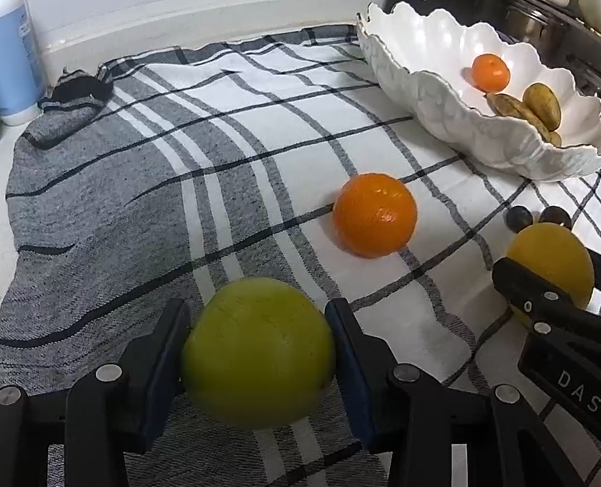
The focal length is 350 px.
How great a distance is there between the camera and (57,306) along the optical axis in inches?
5.80

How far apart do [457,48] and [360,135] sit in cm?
23.3

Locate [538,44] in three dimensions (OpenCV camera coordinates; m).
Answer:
(0.459, -0.350, 0.471)

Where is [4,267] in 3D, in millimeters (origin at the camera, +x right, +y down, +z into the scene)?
(-176, 19, 159)

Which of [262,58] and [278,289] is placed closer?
[278,289]

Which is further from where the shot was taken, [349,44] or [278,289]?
[349,44]

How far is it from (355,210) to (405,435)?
0.413 ft

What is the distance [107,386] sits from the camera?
0.214 feet

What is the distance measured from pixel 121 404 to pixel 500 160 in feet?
0.850

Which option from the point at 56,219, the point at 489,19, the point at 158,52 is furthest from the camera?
the point at 489,19

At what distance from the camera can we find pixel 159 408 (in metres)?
0.071

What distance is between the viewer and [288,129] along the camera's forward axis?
260 millimetres

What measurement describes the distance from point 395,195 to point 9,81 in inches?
12.74

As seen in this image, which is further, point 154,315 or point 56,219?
point 56,219

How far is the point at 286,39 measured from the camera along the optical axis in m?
0.365

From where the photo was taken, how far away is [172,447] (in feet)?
0.394

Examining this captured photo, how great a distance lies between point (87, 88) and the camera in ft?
0.793

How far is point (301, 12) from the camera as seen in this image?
41.0cm

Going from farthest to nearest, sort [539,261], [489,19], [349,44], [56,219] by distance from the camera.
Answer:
1. [489,19]
2. [349,44]
3. [56,219]
4. [539,261]

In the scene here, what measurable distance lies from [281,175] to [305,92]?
115mm

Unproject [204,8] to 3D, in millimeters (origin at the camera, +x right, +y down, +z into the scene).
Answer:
(-104, -271, 333)

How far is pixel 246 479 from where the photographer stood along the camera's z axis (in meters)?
0.115

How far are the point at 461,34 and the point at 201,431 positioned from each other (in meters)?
0.473
